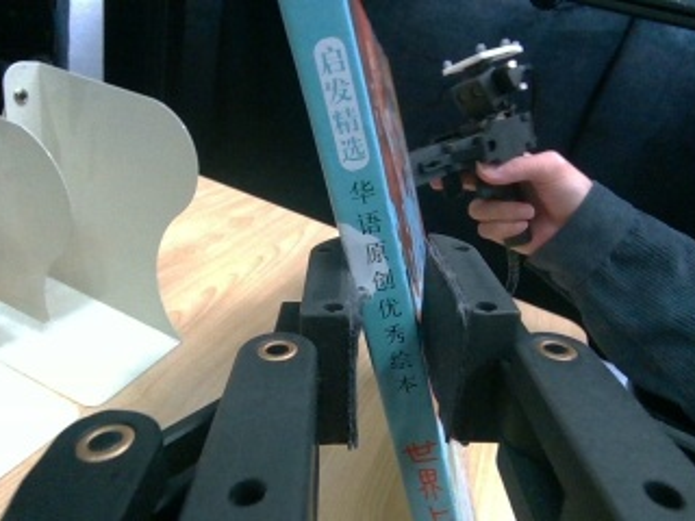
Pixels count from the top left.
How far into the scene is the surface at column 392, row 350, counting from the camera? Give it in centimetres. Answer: about 9.3 cm
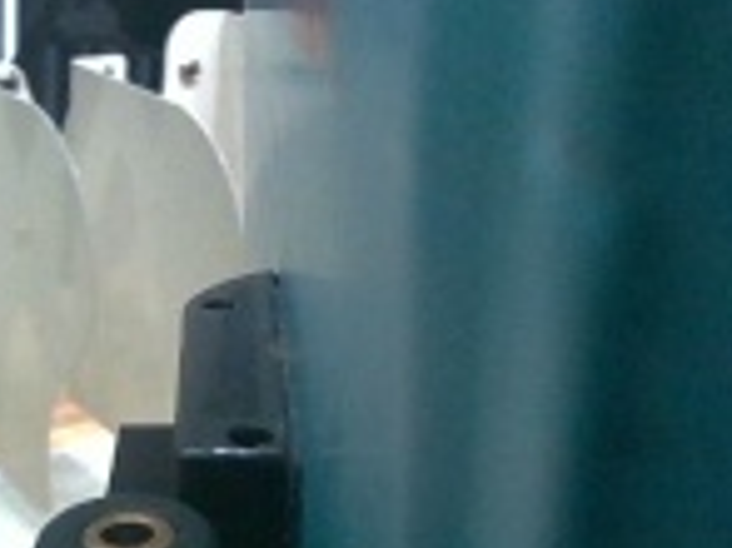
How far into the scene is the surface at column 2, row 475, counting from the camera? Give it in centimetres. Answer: about 36.1 cm
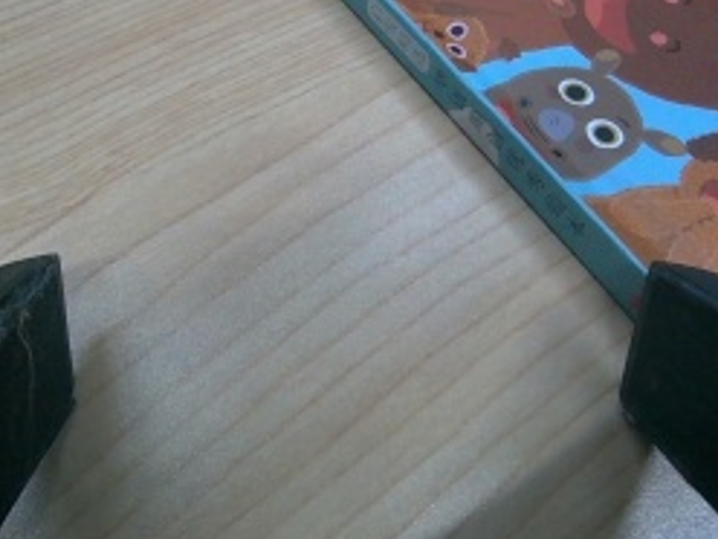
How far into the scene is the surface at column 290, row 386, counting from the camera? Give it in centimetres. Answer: about 9.9 cm
